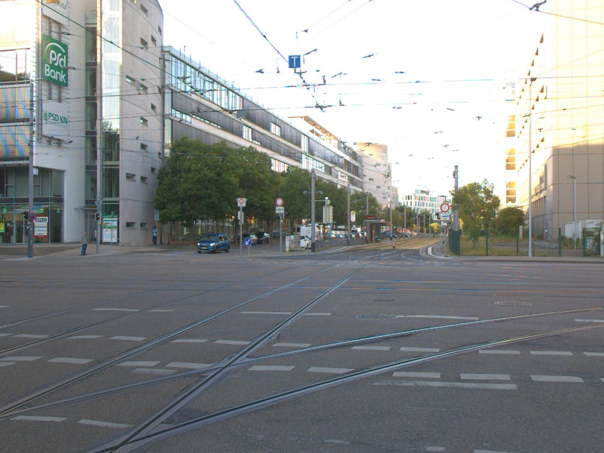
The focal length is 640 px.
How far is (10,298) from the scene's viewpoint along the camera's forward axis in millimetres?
16336

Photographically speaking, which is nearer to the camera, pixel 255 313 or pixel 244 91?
pixel 255 313

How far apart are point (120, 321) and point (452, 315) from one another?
20.8 feet

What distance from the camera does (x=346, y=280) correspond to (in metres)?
22.5

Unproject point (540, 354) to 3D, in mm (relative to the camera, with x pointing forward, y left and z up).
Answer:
(8398, -3153, -1608)

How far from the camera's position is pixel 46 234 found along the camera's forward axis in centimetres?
5835

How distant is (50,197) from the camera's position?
191 ft

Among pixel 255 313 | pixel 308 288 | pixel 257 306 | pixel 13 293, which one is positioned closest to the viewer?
pixel 255 313

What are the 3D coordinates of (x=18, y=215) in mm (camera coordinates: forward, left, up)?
(59144, 25704, 970)

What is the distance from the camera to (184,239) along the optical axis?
74532mm

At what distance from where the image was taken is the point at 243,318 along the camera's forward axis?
39.9 ft

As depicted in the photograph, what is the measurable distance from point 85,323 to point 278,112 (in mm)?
11864

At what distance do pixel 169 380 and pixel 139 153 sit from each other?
190 feet

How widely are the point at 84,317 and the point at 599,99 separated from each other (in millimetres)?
50737

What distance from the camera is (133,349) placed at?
8.98m

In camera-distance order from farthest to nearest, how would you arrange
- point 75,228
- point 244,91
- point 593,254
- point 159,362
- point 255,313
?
point 75,228 → point 593,254 → point 244,91 → point 255,313 → point 159,362

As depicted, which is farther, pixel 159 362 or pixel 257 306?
pixel 257 306

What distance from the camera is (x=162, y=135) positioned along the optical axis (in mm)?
71532

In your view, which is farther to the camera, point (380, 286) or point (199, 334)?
point (380, 286)

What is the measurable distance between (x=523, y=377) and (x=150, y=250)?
5540 cm

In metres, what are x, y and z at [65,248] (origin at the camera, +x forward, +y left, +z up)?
(53.42, 19.43, -1.70)

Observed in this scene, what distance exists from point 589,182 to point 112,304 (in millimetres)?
47408

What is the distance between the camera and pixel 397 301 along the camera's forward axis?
49.7ft
